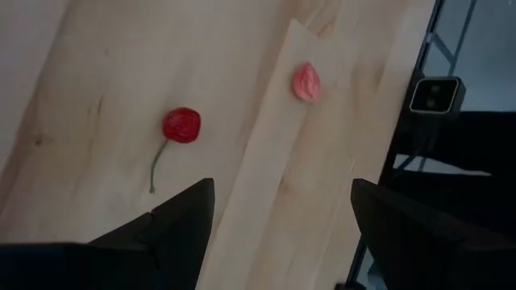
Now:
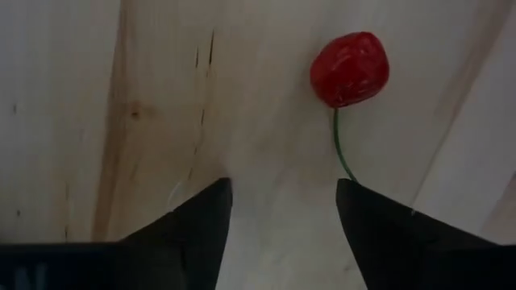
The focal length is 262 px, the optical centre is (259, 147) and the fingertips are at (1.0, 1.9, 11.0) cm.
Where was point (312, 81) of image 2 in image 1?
[162, 127]
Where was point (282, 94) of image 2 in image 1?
[144, 133]
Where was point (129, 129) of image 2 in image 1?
[31, 151]
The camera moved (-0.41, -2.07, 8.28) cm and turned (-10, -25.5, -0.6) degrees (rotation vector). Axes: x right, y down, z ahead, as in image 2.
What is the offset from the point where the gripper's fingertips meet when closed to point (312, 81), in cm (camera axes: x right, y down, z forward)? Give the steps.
In image 1: (162, 127)
Lens distortion: small, but the point shifts too little to triangulate reliably
Depth by eye ~ 9.0 cm
Right of the camera = (x - centre x) * depth / focal length = (312 - 259) * 9.0 / 262 = 1.8 cm
Down from the camera = (y - centre y) * depth / focal length = (81 - 147) * 9.0 / 262 = -2.3 cm
Offset = (right, down, depth) - fingertips = (1.8, -2.3, 9.0) - (1.0, 1.9, 11.0) = (0.8, -4.2, -2.0) cm
If I closed now, would that point be between the fingertips? no
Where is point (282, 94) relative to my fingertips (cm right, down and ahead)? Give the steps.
In image 1: (144, 133)
Lens distortion: small, but the point shifts too little to triangulate reliably
Depth by eye ~ 9.8 cm
Right of the camera = (x - centre x) * depth / focal length = (282 - 259) * 9.8 / 262 = 0.9 cm
Down from the camera = (y - centre y) * depth / focal length = (94 - 147) * 9.8 / 262 = -2.0 cm
Offset = (right, down, depth) - fingertips = (0.9, -2.0, 9.8) - (1.0, 1.9, 11.0) = (-0.1, -3.9, -1.2) cm
If I closed now, would that point be between the fingertips? no
